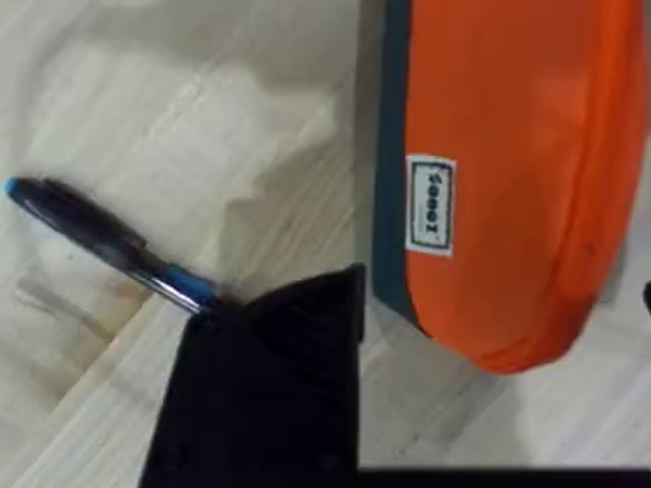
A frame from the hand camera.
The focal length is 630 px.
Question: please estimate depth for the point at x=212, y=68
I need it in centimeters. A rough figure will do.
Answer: approximately 26 centimetres

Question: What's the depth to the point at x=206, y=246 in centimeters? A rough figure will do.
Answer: approximately 28 centimetres

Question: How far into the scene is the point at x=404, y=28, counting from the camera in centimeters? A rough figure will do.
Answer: approximately 25 centimetres

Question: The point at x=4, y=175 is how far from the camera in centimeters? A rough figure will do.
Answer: approximately 27 centimetres

